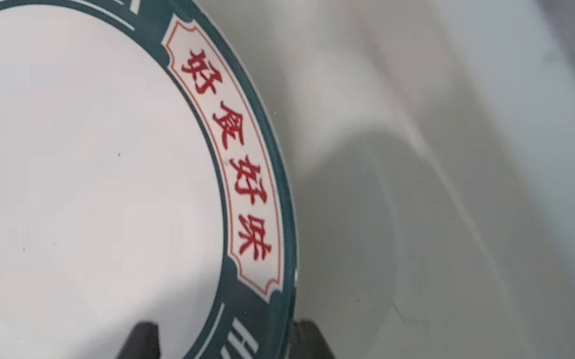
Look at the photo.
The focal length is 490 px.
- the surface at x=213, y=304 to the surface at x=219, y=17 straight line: 8.3 cm
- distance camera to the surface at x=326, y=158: 14.5 cm
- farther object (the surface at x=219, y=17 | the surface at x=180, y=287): the surface at x=180, y=287
